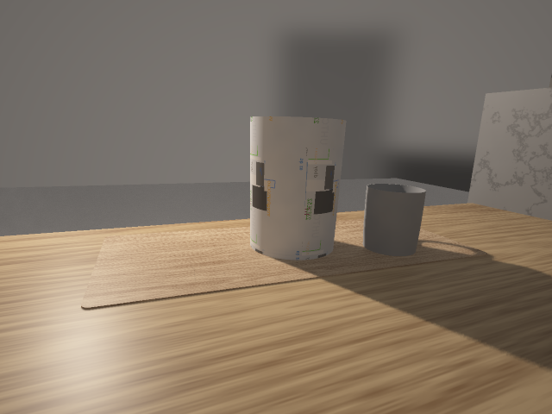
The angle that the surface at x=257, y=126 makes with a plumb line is 1°.
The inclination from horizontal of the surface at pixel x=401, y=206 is 90°.
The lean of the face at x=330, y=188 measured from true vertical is 1°.
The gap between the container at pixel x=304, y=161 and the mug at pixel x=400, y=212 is 4cm.
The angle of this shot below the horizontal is 13°.
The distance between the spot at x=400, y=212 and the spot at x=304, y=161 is 15cm.
